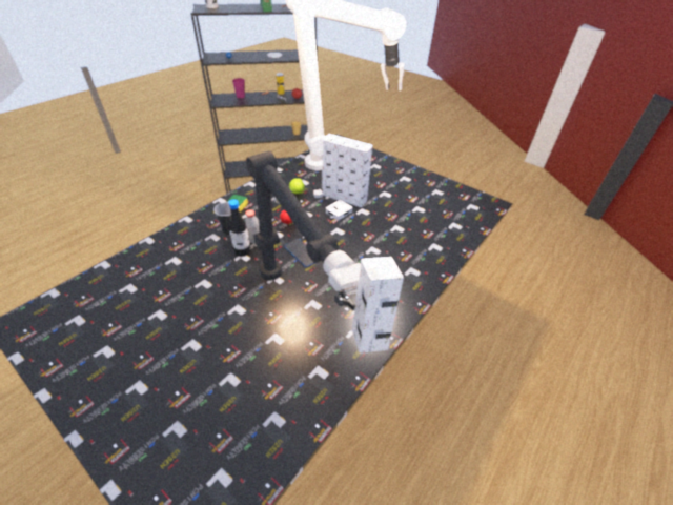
Q1. Which is further into the scene, the surface at x=123, y=377 or the bottle located at x=239, y=230?
A1. The bottle located at x=239, y=230.

Q2. Distance from the surface at x=312, y=63 to the box located at x=346, y=169?
A2. 46 centimeters.

Q3. The surface at x=317, y=194 is further than the phone located at x=299, y=253 by how much?
A3. 27 centimeters.

Q4. What's the depth of the surface at x=313, y=153 in this frame?
A4. 185 centimeters.

Q5. Ranking the surface at x=312, y=63 and the surface at x=250, y=327 by distance from the camera, which comes out farther?
A5. The surface at x=312, y=63.

Q6. Need depth of the box located at x=346, y=169 from the camera.
A6. 161 centimeters.

Q7. Camera distance of the surface at x=384, y=73?
A7. 179 centimeters.

